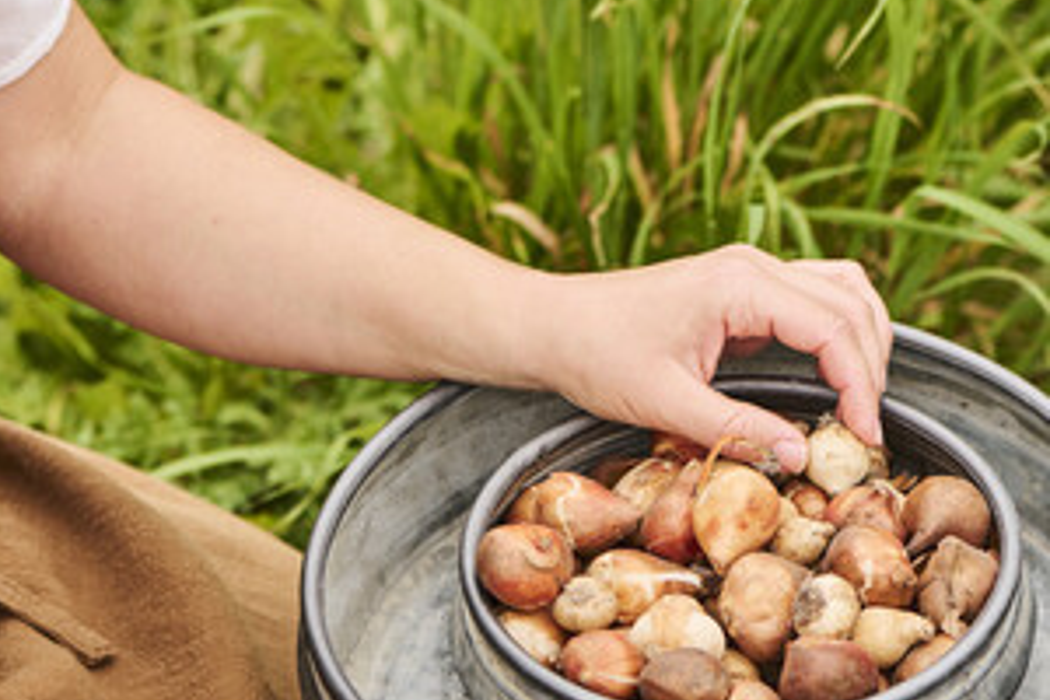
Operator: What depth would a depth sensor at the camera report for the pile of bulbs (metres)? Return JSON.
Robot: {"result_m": 1.48}
